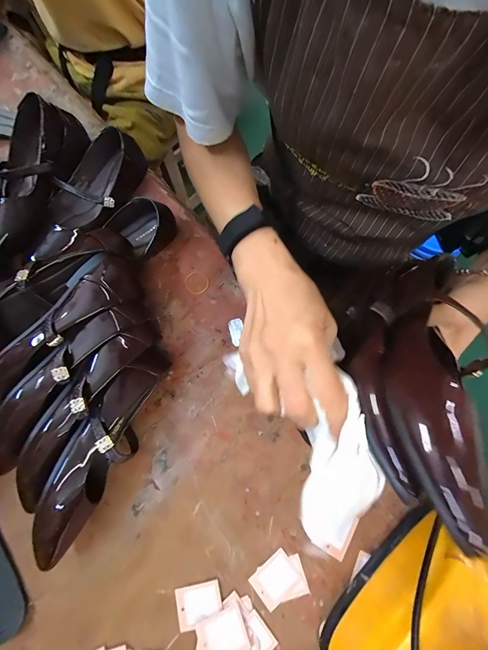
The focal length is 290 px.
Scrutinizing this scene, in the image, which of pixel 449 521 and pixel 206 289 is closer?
pixel 449 521

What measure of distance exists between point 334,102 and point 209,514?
0.41 meters

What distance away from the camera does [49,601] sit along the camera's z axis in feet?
1.06

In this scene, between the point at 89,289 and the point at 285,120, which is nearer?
the point at 285,120

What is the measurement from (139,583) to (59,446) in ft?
0.60

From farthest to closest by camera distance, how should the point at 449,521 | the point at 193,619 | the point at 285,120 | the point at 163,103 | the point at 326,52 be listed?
the point at 193,619 > the point at 163,103 > the point at 285,120 > the point at 326,52 > the point at 449,521

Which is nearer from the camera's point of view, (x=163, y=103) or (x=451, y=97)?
(x=451, y=97)

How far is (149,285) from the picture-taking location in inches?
16.69

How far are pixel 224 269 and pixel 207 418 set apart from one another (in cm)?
21.3

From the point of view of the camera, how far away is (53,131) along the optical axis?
425 millimetres

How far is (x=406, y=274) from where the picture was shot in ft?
0.92

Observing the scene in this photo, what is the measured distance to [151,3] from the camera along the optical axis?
0.21 metres

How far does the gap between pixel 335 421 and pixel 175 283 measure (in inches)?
12.22

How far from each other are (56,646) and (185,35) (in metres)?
0.59

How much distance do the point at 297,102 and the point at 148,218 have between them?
0.28 meters

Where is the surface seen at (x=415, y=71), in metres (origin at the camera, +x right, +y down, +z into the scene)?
(0.089, -0.132, 0.149)

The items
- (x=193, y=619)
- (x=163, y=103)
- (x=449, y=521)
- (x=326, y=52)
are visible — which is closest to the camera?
(x=449, y=521)

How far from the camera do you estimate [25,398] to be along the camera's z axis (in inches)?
12.08

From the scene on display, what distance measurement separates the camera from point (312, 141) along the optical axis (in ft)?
0.74

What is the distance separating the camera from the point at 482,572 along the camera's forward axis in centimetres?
26.6

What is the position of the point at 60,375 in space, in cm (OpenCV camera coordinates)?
(-18.9, 5.2, 29.5)

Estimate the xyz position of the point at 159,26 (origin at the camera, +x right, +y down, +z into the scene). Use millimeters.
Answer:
(-65, -229, 219)

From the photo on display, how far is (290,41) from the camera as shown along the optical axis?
18.2cm
